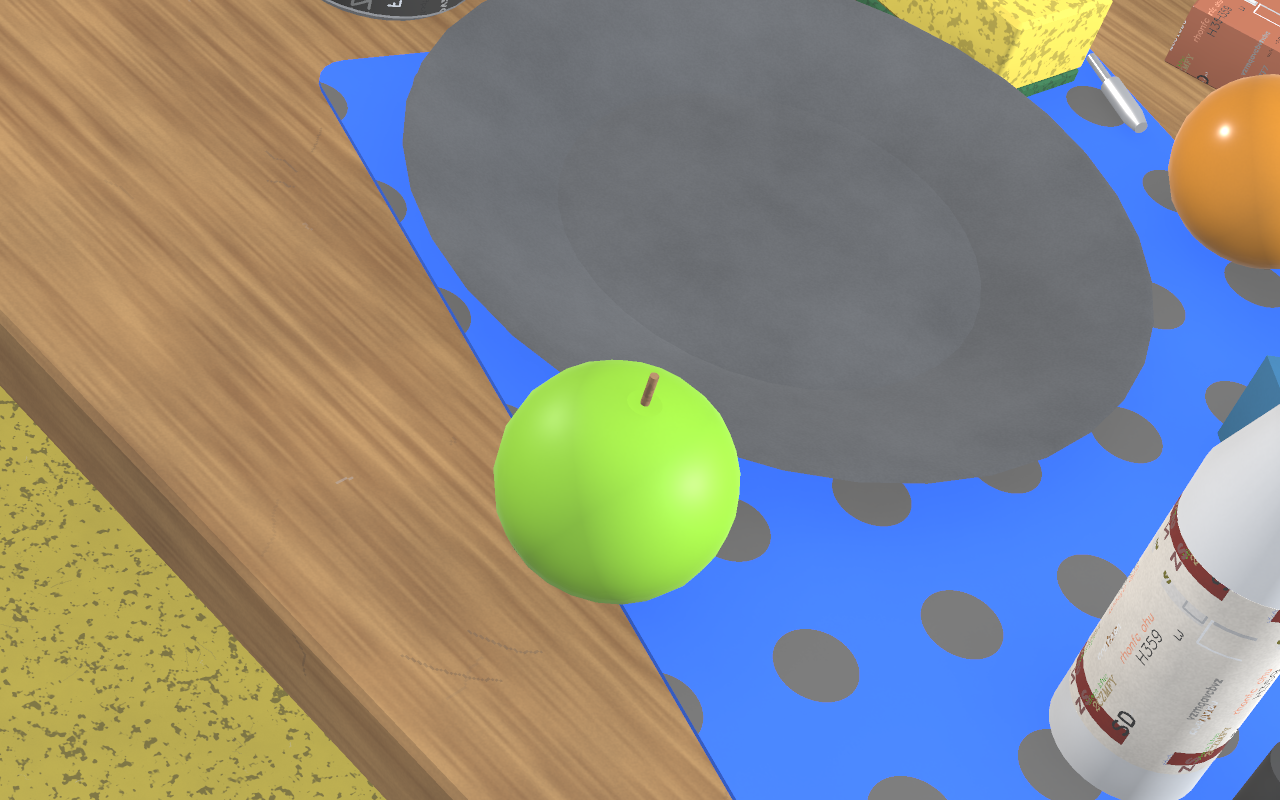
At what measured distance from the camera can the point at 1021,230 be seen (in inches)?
28.62

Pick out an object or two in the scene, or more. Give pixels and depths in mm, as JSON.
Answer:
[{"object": "plate", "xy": [785, 226], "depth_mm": 705}]

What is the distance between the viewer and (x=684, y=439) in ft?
1.77

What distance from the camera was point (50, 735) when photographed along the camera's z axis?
55.81 inches

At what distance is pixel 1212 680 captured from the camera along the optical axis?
533 mm

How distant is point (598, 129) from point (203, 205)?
0.468 ft

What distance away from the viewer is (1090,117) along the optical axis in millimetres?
807

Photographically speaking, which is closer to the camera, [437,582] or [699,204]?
[437,582]

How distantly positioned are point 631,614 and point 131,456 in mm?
144

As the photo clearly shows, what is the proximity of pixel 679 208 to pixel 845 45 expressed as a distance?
0.12 m

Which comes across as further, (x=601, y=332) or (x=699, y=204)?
(x=699, y=204)

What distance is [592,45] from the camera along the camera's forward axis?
73.7cm

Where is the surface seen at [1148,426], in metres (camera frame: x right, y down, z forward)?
(0.167, 0.009, 0.685)

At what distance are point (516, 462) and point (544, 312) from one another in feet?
0.31

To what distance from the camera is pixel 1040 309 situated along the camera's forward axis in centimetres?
69.8

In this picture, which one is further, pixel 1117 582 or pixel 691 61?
pixel 691 61

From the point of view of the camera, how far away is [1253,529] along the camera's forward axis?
503 mm

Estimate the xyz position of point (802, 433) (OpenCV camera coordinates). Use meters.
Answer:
(0.048, 0.010, 0.621)
